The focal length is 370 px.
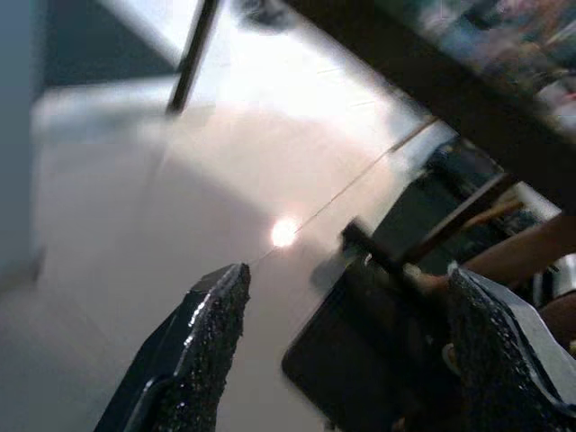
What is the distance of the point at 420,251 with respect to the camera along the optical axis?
3.625ft

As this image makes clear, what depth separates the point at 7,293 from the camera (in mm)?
767

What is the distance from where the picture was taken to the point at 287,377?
865 mm

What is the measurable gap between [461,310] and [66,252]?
928 mm

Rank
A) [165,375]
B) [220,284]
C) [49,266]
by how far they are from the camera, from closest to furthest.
[165,375] < [220,284] < [49,266]

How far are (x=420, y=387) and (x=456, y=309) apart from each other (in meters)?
1.036

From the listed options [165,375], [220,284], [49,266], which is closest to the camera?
[165,375]

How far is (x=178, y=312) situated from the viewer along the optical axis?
0.082 metres

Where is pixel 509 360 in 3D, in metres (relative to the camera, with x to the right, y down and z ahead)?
(0.046, 0.031, 0.077)

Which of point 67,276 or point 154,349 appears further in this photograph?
point 67,276

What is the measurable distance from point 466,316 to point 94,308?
0.877 metres

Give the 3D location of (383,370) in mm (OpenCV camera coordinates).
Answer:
(248, 423, 992)

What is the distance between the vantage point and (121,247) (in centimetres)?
88.9

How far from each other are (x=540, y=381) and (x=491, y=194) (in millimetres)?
955

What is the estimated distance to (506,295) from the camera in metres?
0.088

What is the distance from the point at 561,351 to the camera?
0.234 feet

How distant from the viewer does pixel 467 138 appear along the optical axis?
485 mm

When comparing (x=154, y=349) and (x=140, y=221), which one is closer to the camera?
(x=154, y=349)

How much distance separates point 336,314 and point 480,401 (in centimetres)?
101.3

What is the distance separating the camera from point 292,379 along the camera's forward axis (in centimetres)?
86.6

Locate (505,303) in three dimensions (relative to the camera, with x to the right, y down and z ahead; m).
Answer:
(0.050, 0.021, 0.086)

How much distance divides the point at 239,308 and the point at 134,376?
1.59 inches
